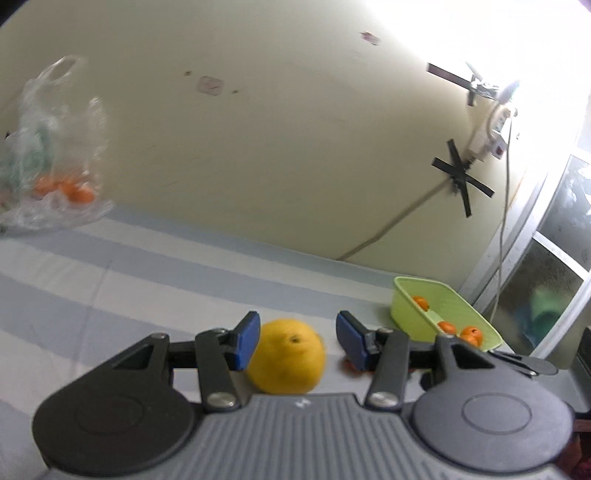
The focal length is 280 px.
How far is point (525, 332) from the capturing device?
54.3 cm

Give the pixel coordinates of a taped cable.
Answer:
(458, 174)

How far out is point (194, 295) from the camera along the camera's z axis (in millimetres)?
281

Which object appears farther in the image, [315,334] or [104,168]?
[104,168]

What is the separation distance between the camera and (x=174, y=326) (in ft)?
0.757

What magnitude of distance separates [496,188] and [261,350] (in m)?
0.685

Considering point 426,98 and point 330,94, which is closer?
point 330,94

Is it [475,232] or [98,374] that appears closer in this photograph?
[98,374]

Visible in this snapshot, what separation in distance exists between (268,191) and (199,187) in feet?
0.370

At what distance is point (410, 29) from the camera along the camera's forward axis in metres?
0.332

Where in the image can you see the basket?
(421, 283)

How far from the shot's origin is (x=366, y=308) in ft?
1.316

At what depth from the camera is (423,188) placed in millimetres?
510

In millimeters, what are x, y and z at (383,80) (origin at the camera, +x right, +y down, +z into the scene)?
(137, -287, 380)

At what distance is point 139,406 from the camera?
1.97 inches

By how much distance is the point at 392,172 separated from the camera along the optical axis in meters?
0.477

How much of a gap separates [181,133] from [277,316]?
29.7 cm

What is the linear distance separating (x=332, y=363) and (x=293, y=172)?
299 millimetres

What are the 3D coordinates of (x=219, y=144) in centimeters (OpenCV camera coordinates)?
(-12.3, -16.3, 38.1)

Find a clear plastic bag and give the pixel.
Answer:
[55, 166]

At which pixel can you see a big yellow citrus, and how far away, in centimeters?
[286, 356], 19.2 centimeters
